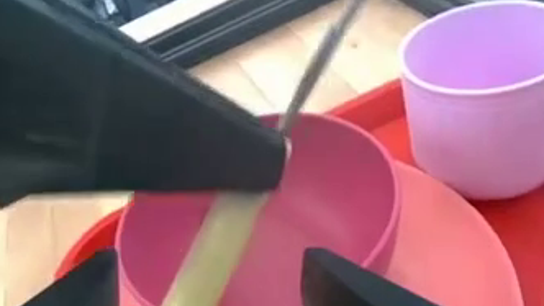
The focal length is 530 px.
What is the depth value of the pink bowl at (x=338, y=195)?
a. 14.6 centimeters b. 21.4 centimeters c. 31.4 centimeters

c

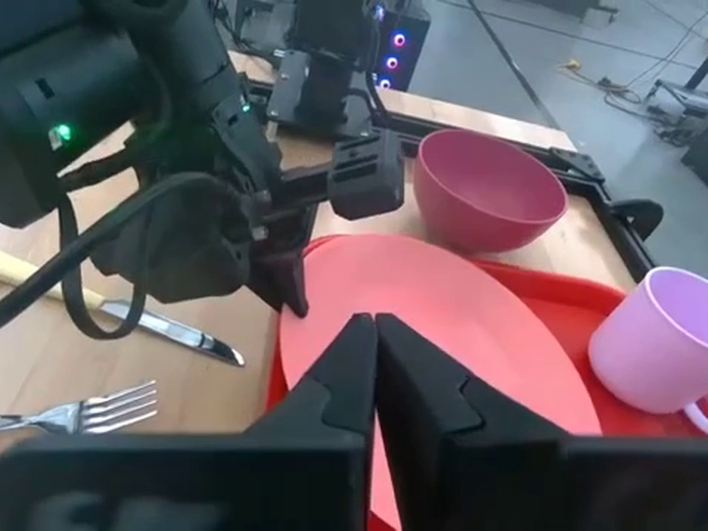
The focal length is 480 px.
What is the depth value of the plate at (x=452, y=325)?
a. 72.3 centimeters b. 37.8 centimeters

b

